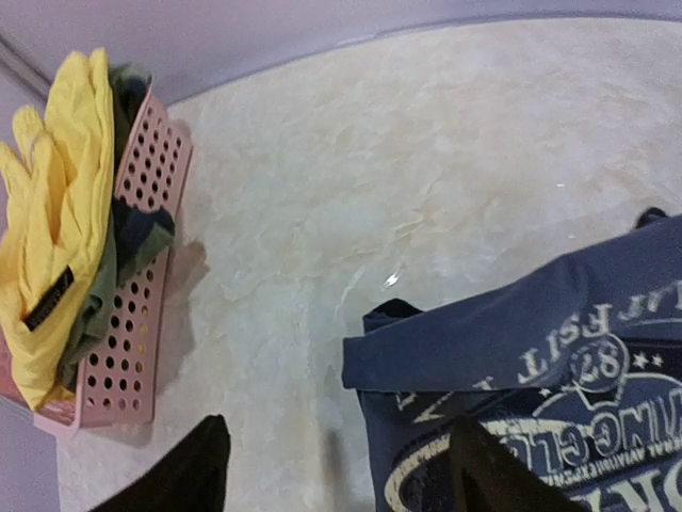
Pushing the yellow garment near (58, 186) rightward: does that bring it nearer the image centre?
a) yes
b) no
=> a
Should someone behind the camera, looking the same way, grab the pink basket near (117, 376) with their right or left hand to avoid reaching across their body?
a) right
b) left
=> b
